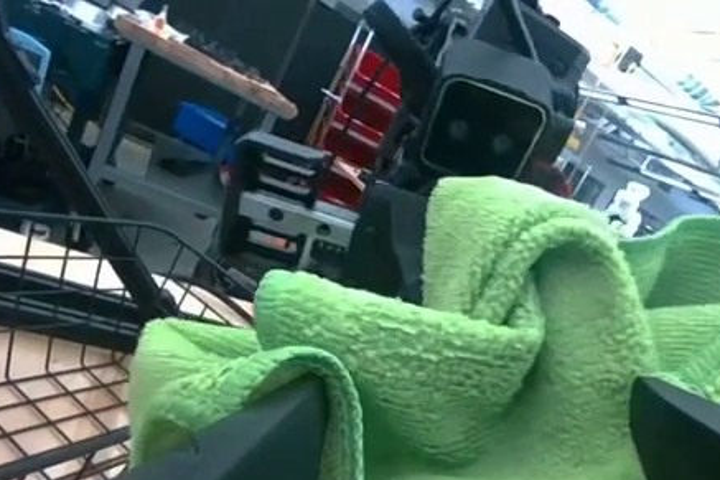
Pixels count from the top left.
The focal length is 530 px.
How do I reposition the tool tip sideways and up or down so it's aimed at the towel at (462, 345)? I need it in cm. Just the number. Use signs: + is right and down.
[+0, -1]
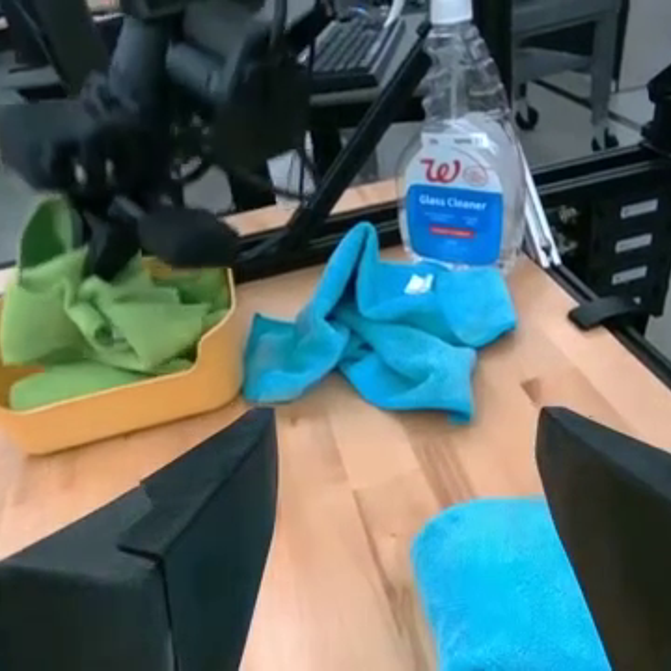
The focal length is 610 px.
How do I reposition the tool tip sideways and up or down so it's aimed at the folded blue towel at (502, 597)? I need it in cm. Just the number. Use signs: + is right and down.
[+6, +15]
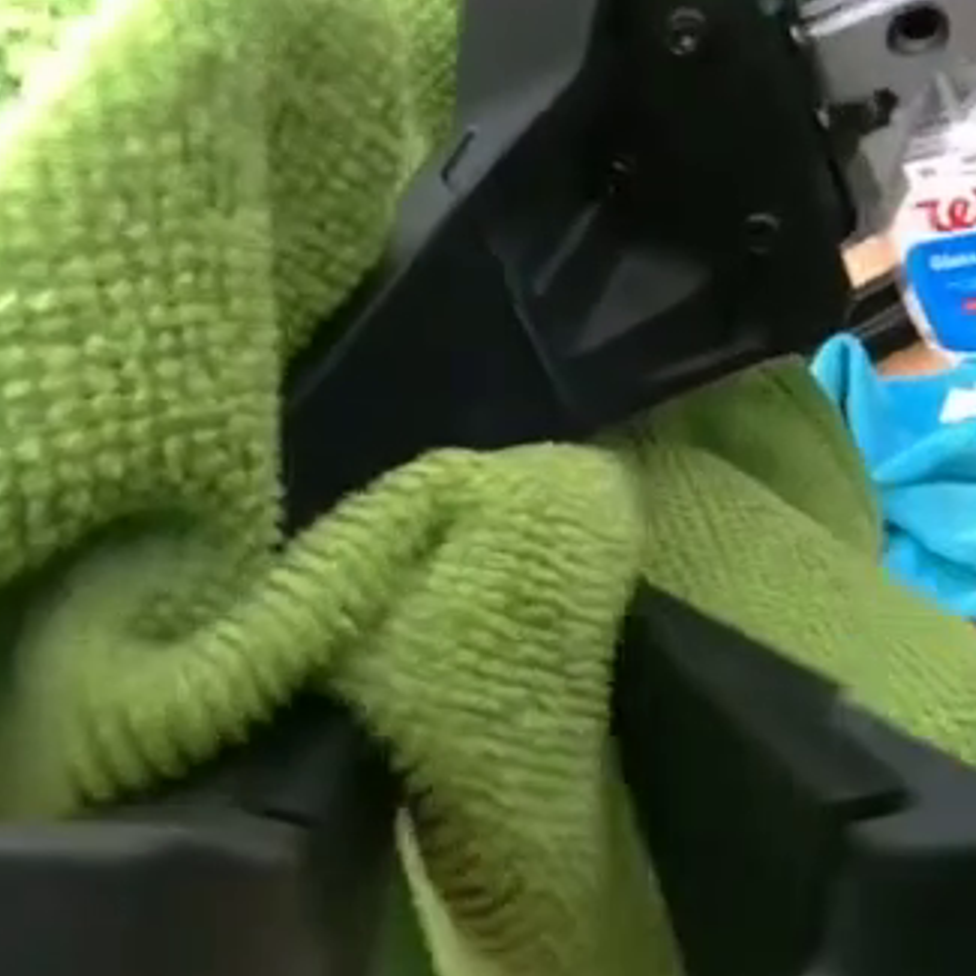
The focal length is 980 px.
How do I reposition the tool tip sideways and up or down so it's aimed at the green towel at (484, 563)? I need it in cm. Just the number. Use signs: + is right and down.
[+0, -2]
